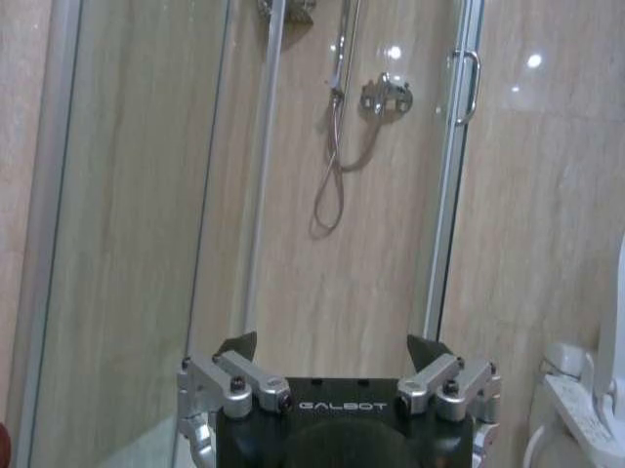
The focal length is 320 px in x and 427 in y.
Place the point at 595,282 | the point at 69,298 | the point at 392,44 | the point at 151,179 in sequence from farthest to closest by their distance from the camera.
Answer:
1. the point at 392,44
2. the point at 595,282
3. the point at 151,179
4. the point at 69,298

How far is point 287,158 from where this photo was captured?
1.42 m

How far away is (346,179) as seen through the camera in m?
1.35

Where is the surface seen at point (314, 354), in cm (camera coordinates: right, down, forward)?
(-1.8, 37.3, 133.8)

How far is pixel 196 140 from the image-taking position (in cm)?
110.2

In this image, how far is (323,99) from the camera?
1.39 meters

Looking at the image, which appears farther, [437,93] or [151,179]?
[437,93]

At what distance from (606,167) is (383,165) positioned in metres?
0.78

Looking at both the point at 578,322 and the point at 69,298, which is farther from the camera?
the point at 578,322

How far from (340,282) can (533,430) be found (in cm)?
75.4

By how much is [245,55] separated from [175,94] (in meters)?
0.45

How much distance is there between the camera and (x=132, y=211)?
2.839 ft

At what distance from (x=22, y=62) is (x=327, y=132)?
38.59 inches

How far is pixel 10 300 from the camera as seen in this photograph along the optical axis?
25.45 inches

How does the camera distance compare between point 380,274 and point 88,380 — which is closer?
point 88,380

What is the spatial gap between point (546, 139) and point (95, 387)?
5.146ft

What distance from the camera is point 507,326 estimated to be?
1.18 m

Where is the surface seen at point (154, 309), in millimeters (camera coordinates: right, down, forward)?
(-515, 173, 992)

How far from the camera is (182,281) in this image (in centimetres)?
110.6

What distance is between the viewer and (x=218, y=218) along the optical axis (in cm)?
127.8

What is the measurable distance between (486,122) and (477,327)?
59.2cm

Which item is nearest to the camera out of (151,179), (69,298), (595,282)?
(69,298)

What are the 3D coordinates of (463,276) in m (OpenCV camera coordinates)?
(0.553, 0.116, 1.224)
